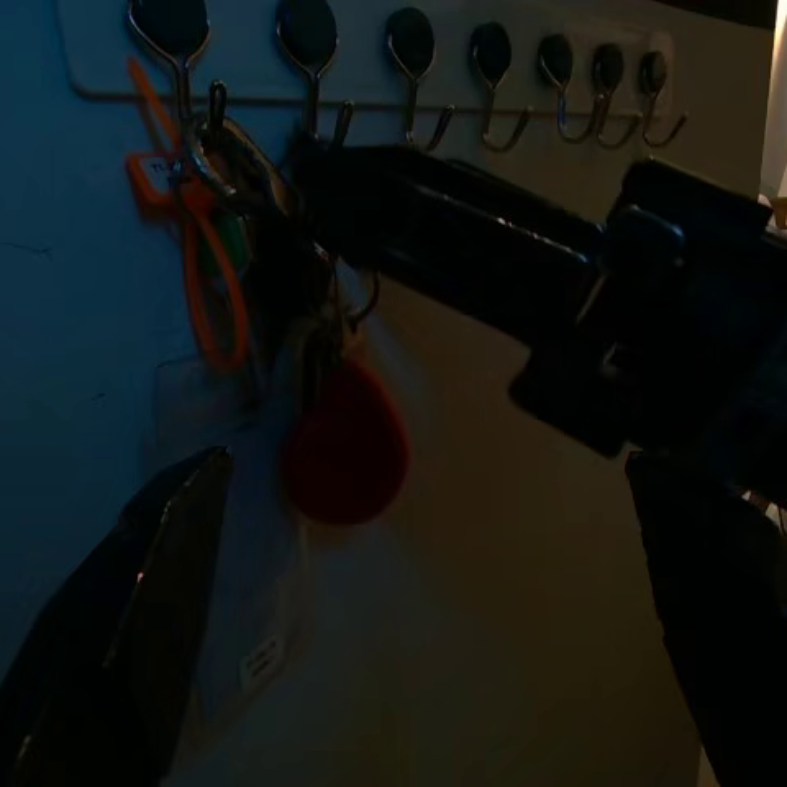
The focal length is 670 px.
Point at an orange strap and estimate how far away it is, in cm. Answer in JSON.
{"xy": [195, 228], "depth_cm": 15.6}
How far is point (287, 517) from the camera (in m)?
0.191
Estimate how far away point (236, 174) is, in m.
0.152
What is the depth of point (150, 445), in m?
0.160
